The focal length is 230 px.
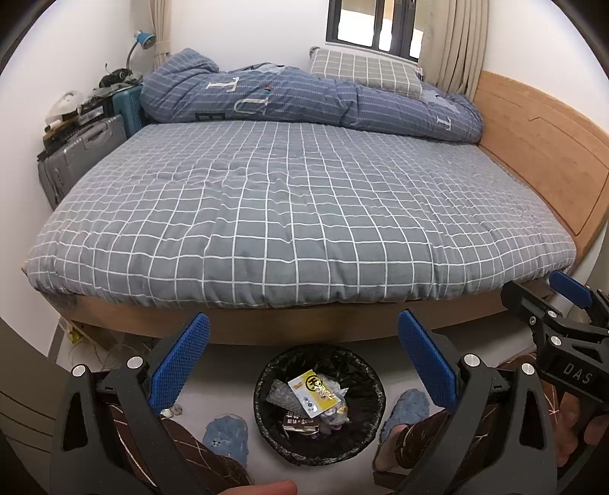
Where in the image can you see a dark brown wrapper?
(298,423)

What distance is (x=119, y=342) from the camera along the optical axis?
65.0 centimetres

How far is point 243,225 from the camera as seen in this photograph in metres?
0.374

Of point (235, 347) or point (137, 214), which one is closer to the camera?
point (137, 214)

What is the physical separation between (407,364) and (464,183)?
665mm

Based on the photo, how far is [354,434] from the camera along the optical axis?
1.271ft

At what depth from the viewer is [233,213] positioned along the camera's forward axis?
0.392m

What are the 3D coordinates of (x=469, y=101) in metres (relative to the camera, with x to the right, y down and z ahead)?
(1.120, -0.999, 1.023)

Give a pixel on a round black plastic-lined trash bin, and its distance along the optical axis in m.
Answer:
(320, 404), 0.468 m

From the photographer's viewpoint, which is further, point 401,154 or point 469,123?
point 469,123

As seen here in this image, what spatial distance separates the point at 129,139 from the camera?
76.3 cm

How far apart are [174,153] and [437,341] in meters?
0.801

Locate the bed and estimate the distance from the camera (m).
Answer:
(296, 213), 0.417 m

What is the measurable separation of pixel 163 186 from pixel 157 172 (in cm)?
11.5

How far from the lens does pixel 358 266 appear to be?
1.155 feet

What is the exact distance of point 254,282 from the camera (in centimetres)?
33.6

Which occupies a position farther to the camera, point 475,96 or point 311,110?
point 475,96

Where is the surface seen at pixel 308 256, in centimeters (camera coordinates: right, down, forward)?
(1.0, 0.9, 35.2)

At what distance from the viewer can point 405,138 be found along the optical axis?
0.971 metres

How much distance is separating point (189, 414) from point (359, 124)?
51.86 inches
